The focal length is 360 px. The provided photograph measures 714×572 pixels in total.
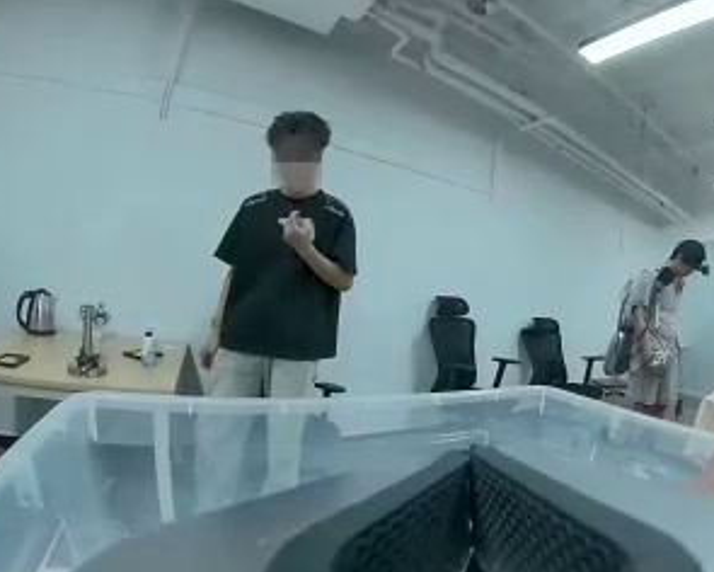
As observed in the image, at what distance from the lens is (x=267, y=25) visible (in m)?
2.245

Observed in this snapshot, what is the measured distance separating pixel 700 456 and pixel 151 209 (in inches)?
98.44

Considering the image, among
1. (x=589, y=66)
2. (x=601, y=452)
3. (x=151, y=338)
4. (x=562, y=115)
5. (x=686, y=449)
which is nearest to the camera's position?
(x=686, y=449)

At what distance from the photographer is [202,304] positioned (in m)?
2.231

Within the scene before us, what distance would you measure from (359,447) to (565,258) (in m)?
3.619

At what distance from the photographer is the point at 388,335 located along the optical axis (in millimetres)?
2658

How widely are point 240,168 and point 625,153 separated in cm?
393.3

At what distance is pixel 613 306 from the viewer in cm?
367.7

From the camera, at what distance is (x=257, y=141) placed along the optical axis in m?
2.303

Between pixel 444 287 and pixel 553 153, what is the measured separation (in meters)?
1.939

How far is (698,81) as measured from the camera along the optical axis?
7.217 feet

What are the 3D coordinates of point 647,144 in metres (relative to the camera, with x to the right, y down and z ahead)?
(3.474, -1.789, 3.348)

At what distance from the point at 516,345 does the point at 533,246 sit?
38.22 inches

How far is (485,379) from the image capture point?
116.71 inches

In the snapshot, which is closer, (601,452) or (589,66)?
(601,452)

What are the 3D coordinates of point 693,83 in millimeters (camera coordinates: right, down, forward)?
(3147, -2039, 2261)

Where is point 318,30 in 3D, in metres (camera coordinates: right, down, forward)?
(-0.339, -1.657, 2.166)

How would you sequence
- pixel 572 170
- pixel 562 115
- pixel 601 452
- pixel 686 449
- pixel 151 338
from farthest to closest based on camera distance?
1. pixel 572 170
2. pixel 562 115
3. pixel 151 338
4. pixel 601 452
5. pixel 686 449

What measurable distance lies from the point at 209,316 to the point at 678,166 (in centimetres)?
562.2

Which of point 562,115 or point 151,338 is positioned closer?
point 151,338

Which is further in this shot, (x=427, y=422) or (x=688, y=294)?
(x=688, y=294)

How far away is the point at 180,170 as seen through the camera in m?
2.152

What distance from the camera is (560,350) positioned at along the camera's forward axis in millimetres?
3032
